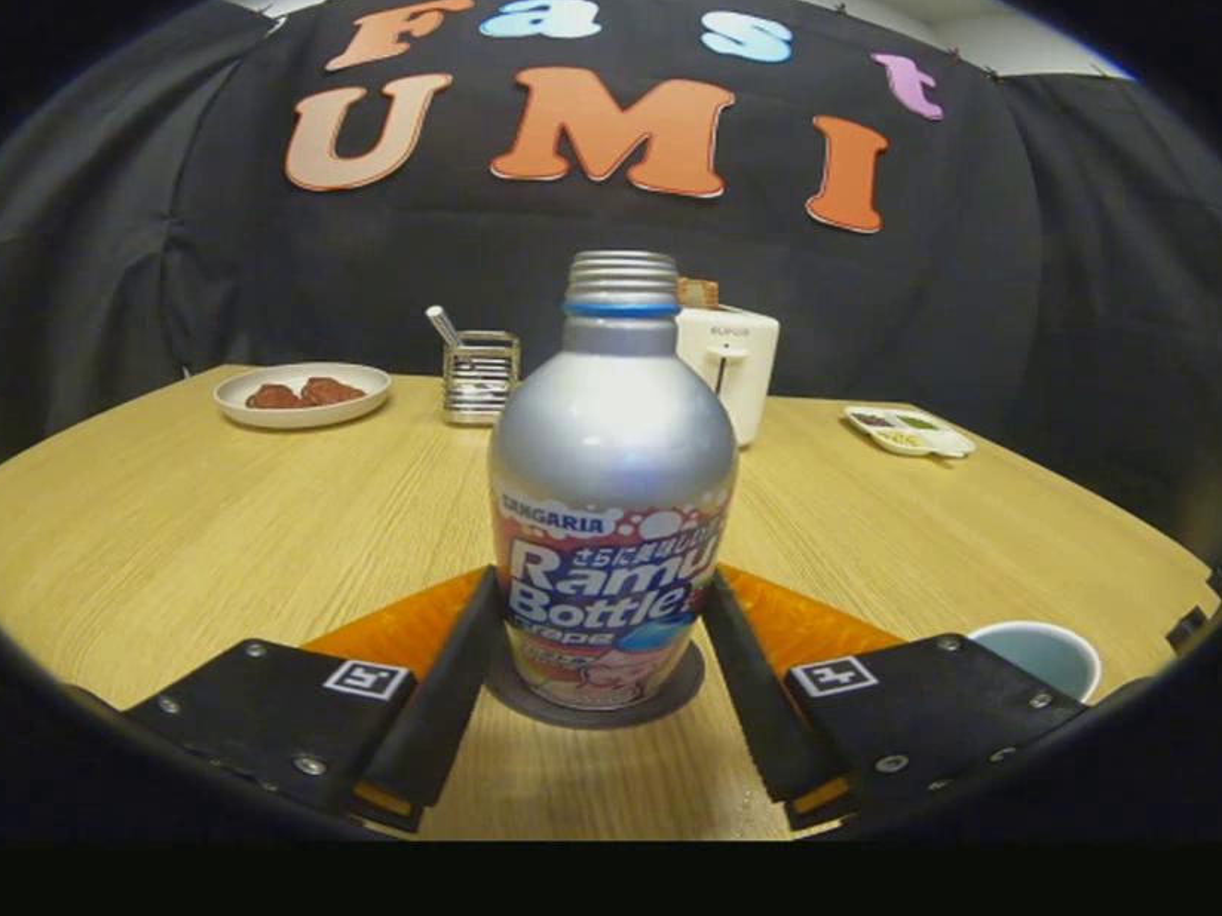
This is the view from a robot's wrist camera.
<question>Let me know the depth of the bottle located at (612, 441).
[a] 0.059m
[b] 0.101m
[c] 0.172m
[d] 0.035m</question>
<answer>b</answer>
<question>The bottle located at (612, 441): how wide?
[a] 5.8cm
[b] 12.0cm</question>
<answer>a</answer>
